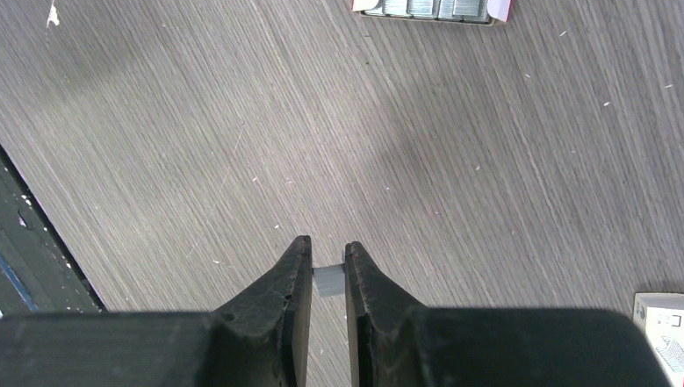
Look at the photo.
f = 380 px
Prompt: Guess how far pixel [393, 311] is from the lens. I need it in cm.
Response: 7.8 centimeters

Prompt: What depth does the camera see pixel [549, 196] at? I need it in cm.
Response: 21.5 centimeters

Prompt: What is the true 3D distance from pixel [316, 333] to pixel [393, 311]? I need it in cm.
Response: 20.9 centimeters

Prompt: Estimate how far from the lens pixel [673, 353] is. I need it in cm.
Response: 20.9 centimeters

